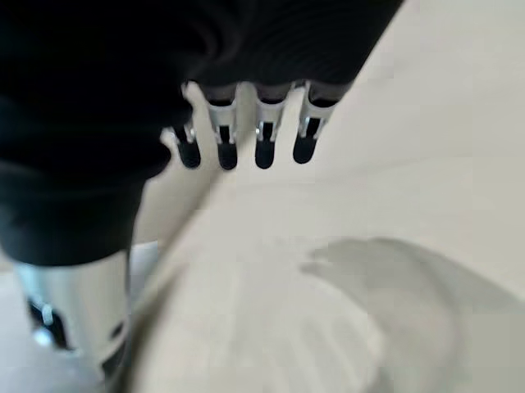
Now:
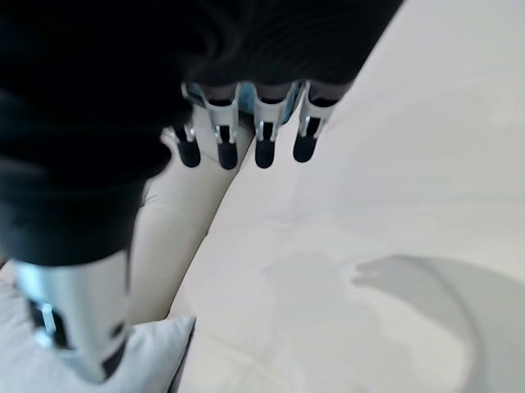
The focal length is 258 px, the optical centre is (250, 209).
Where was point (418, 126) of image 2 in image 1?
[472, 74]
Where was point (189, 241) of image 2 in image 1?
[163, 217]
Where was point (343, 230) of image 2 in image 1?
[370, 194]
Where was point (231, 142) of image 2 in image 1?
on the gripper
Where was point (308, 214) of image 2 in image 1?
[317, 180]
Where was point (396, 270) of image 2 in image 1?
[465, 237]
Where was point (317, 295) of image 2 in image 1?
[333, 273]
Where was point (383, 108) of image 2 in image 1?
[418, 64]
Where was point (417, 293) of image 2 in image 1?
[506, 266]
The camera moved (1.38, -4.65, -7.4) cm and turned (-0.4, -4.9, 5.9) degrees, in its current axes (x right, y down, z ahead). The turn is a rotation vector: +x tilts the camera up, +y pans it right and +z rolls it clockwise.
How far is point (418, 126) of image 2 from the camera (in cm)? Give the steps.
Match in image 1: (472, 74)
Lens distortion: small
Corrected for the turn = (472, 74) rotated by (0.4, 4.9, -5.9) degrees = (497, 35)
Parallax in y = 35 - 126 = -91 px
Pixels from centre = 35 - 209 = -174 px
Depth = (focal length * move down - pixels from centre * move ahead) / parallax = (258 * (-4.65) - (-174) * (-7.4)) / (-91) = (-1199.7 - 1287.6) / (-91) = -2487.3 / (-91) = 27.3 cm
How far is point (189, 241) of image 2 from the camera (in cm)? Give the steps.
Match in image 1: (163, 217)
Lens distortion: small
Corrected for the turn = (163, 217) rotated by (0.4, 4.9, -5.9) degrees = (188, 223)
Parallax in y = 223 - 241 = -18 px
Pixels from centre = 223 - 209 = 14 px
Depth = (focal length * move down - pixels from centre * move ahead) / parallax = (258 * (-4.65) - 14 * (-7.4)) / (-18) = (-1199.7 - (-103.6)) / (-18) = -1096.1 / (-18) = 60.9 cm
